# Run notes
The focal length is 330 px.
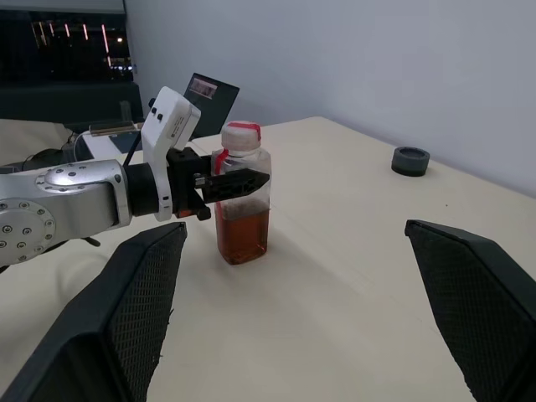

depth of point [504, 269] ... 66 millimetres.
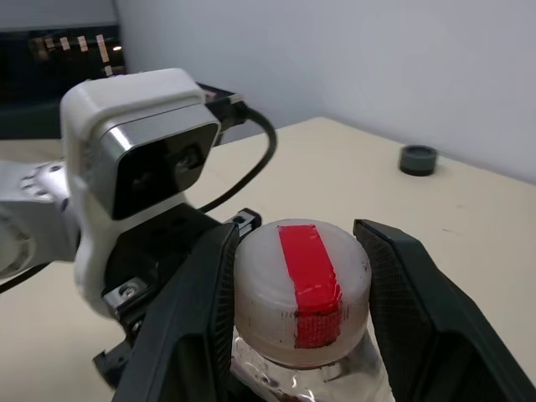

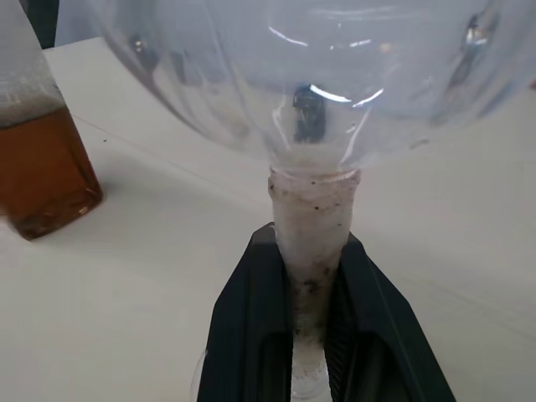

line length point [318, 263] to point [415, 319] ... 21 millimetres.
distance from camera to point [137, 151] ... 269 millimetres.
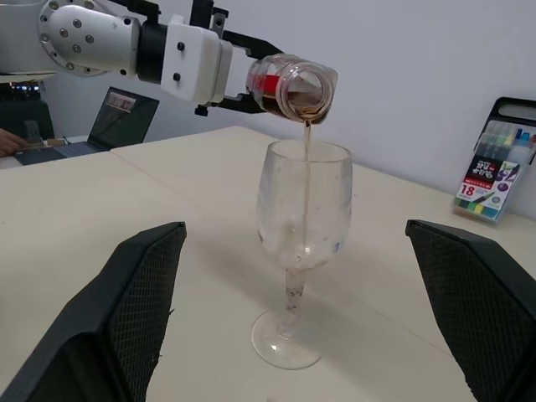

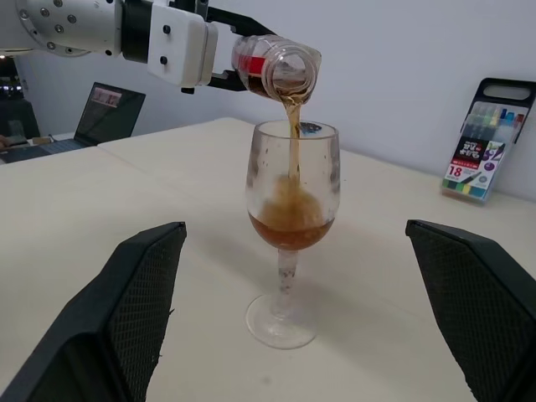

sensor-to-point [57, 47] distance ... 240 millimetres.
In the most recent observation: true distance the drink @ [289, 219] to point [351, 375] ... 131 millimetres.
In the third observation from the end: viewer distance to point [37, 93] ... 180 millimetres.
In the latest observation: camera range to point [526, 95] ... 487 millimetres.
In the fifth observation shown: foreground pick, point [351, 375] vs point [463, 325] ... Point [463, 325].
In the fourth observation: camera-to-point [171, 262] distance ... 89 millimetres.
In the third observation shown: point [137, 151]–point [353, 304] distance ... 248 millimetres.
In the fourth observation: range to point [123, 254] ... 73 millimetres.
